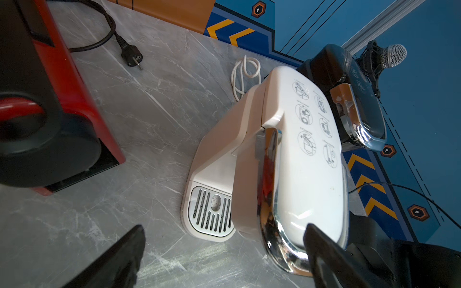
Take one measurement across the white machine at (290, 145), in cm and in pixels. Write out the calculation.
True size ≈ 17.8 cm
Edge pixels: (255, 240), (314, 84)
Apparent size = √((314 − 255)² + (240 − 84)²) = 167 px
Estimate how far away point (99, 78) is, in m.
0.32
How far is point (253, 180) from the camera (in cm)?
15.4
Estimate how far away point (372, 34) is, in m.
0.61
